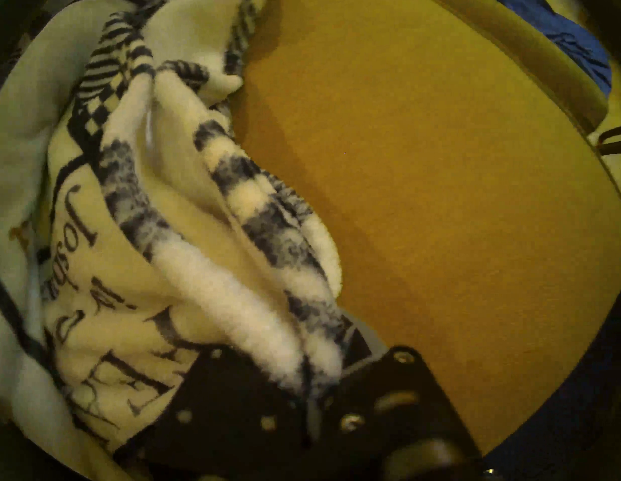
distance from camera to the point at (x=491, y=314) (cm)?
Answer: Approximately 14.7 cm
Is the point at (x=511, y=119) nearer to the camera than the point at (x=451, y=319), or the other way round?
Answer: The point at (x=451, y=319)
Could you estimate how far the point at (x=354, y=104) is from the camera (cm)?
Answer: Approximately 17.8 cm
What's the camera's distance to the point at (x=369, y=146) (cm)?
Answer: Approximately 17.1 cm
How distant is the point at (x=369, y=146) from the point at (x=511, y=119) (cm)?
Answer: Approximately 12.9 cm
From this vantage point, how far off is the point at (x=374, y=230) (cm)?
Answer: Approximately 16.0 cm
